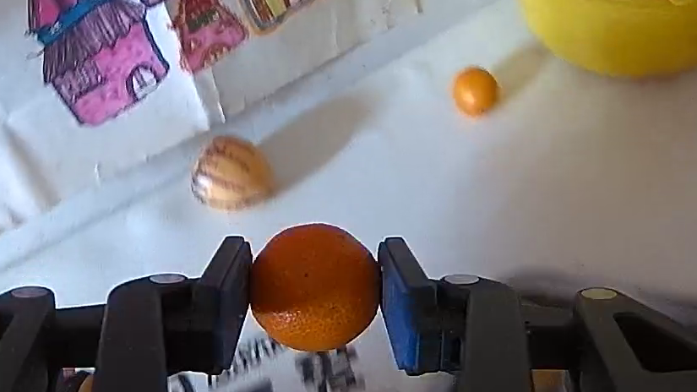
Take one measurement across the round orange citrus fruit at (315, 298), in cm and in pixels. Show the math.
Physical size ≈ 2.9 cm
Edges: (315, 223), (315, 353)
Apparent size = 353 - 223 = 130 px
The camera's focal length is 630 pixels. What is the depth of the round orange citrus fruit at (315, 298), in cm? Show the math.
Distance from the camera = focal length × physical size / apparent size = 630 × 2.9 / 130 = 14.1 cm
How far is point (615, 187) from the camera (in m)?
0.354
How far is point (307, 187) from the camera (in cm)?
42.7
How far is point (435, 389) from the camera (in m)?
0.290
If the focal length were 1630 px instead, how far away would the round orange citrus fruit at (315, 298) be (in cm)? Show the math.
Distance from the camera = focal length × physical size / apparent size = 1630 × 2.9 / 130 = 36.4 cm
